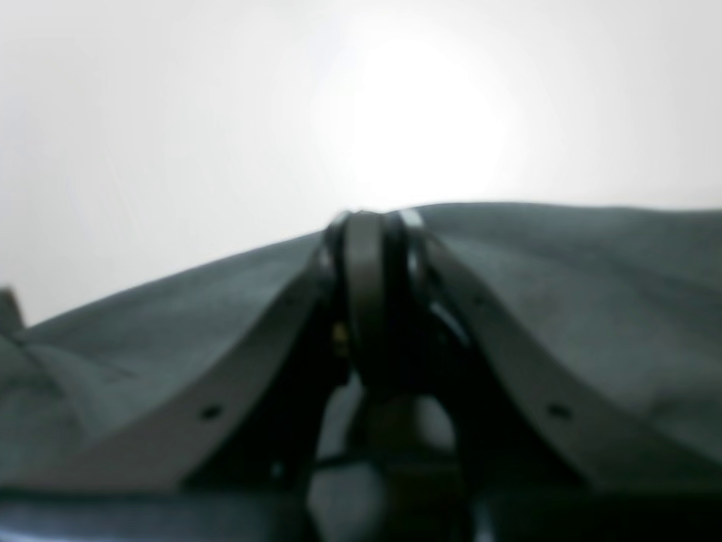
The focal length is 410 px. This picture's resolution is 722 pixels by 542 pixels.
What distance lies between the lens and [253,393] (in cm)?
6.2

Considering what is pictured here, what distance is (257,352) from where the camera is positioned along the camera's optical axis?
7.1cm

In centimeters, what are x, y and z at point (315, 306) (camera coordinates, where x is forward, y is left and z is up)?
(8.4, 0.9, -0.7)

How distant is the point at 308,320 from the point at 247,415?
0.026 meters

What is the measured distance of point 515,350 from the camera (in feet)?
0.224

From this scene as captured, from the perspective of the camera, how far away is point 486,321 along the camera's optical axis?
0.075 m

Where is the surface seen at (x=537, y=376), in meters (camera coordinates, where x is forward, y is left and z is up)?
(0.063, -0.028, -0.016)

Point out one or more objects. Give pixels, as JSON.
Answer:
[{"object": "t-shirt", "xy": [659, 301]}]

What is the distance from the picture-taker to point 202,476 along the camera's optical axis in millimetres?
49

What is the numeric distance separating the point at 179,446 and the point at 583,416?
0.175 ft

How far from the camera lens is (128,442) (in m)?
0.054

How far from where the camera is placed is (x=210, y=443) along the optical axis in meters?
0.053

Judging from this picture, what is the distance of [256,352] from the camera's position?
71mm

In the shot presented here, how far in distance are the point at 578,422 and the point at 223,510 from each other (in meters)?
0.045
